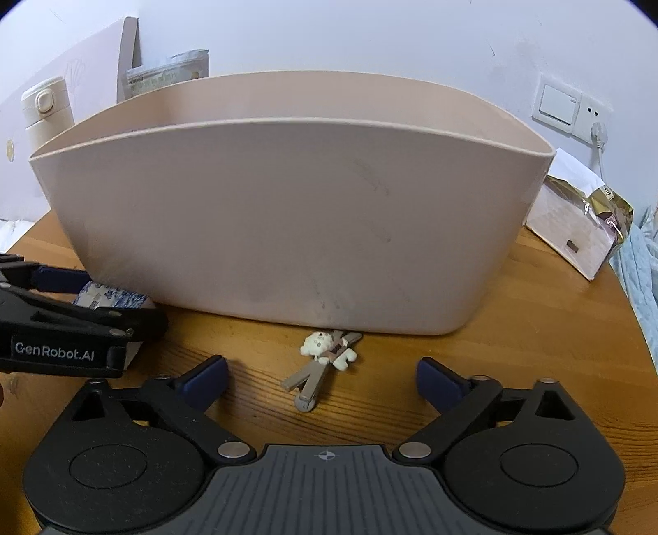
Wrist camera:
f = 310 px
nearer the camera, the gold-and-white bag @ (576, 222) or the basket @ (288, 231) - the basket
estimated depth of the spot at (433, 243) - 111 mm
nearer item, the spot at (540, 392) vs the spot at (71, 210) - the spot at (540, 392)
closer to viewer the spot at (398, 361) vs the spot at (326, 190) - the spot at (326, 190)
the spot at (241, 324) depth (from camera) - 177 mm
